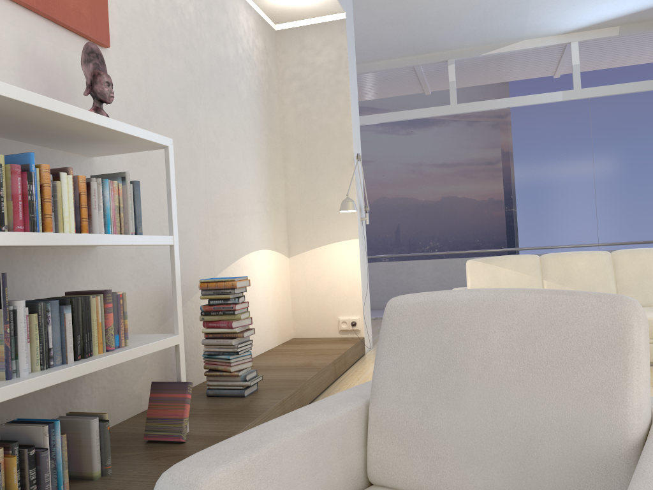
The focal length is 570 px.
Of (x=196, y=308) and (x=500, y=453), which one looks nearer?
(x=500, y=453)

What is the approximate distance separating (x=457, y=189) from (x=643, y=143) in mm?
6680

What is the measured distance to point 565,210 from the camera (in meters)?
7.25

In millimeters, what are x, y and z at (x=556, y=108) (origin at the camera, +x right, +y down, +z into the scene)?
(2957, -1759, 7274)

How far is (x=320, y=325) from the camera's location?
5.43 m

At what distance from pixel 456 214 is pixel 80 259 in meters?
11.8

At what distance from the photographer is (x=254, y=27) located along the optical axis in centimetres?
501

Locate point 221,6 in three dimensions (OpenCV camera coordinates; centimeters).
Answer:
(-81, -185, 438)

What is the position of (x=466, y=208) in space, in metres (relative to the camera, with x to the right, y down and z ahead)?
(3.40, -0.87, 13.72)

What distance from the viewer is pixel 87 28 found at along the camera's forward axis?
9.15 feet

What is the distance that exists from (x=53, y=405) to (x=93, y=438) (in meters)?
0.46

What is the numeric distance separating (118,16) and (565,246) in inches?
238

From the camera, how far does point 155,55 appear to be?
3435 mm

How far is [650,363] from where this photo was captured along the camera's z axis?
164 inches

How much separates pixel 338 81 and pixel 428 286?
4.34 m

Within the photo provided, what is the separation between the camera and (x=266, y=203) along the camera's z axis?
5.04 m

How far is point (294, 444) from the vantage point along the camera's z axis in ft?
4.10

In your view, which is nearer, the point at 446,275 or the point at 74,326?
the point at 74,326

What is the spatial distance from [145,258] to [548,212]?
5675 mm

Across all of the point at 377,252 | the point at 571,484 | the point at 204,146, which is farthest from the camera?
the point at 377,252

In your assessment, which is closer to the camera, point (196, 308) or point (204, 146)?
point (196, 308)

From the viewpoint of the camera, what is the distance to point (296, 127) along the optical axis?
549cm

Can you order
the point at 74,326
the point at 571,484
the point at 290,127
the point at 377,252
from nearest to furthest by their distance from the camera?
1. the point at 571,484
2. the point at 74,326
3. the point at 290,127
4. the point at 377,252
